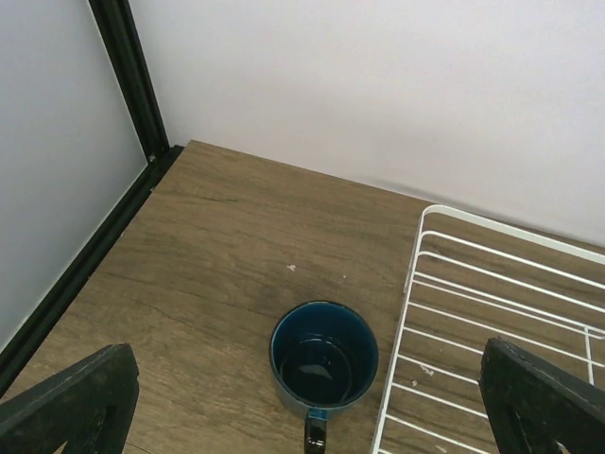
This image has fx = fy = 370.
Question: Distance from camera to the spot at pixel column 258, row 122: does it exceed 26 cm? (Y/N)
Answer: Y

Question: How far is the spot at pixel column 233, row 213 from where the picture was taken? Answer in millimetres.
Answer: around 484 mm

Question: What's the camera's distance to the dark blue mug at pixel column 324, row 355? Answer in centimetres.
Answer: around 37.9 cm

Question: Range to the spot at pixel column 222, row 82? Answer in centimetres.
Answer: around 46.7 cm

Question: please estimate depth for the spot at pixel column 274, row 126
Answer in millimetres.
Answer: around 499 mm

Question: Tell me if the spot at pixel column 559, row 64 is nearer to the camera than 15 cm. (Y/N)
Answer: N

